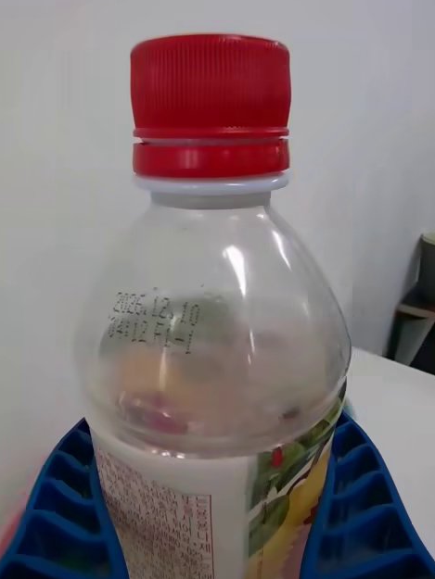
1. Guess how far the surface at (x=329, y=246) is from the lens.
715 mm
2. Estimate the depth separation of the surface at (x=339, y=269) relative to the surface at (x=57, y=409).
450 mm
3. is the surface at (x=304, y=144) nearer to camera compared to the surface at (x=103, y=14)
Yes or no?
No
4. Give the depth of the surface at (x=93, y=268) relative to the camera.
321 mm
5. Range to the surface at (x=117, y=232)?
330 mm
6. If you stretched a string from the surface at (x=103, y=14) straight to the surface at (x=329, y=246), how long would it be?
553 mm
